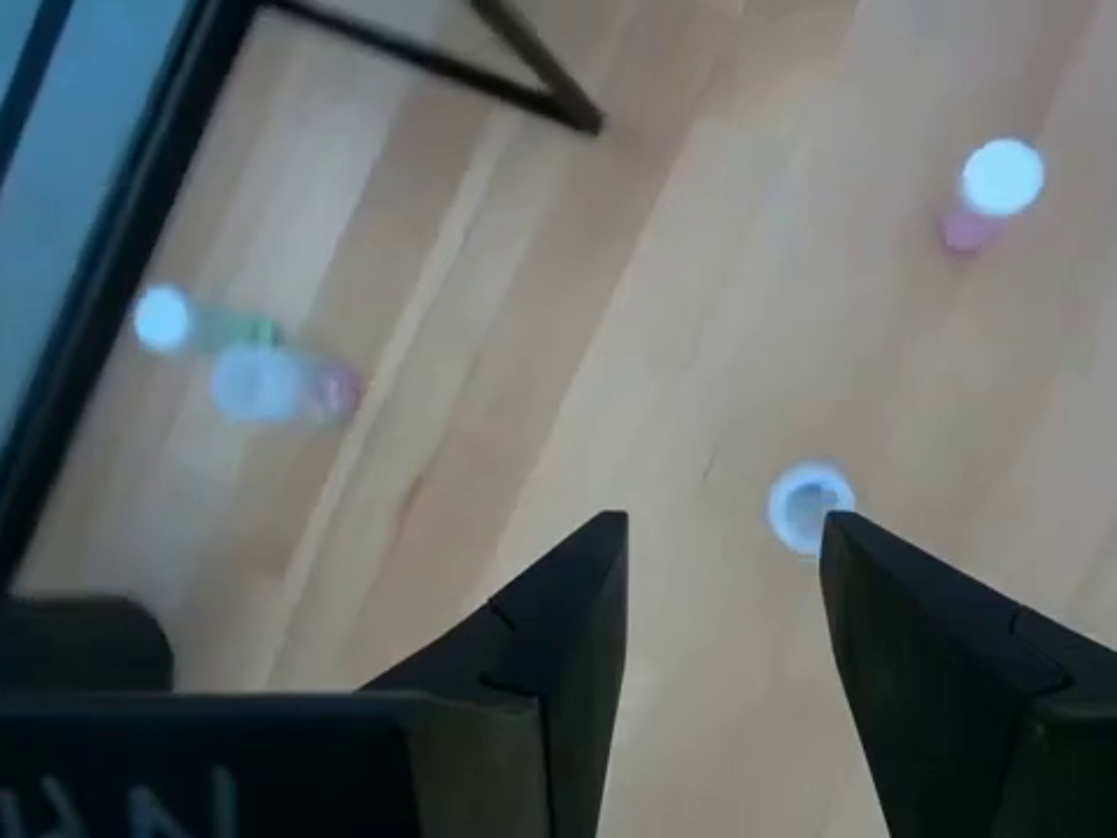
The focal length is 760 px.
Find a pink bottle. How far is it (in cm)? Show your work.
Pixel: (1004, 173)
Edge pixels: (962, 170), (1008, 216)
Apparent size = sqrt((1008 - 962)^2 + (216 - 170)^2) = 65 px
Actual size ≈ 2.3 cm
Distance = focal length * actual size / apparent size = 760 * 2.3 / 65 = 26.9 cm
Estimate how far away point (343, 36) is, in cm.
38.2
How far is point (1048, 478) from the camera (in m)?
0.31
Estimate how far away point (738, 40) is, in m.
0.34
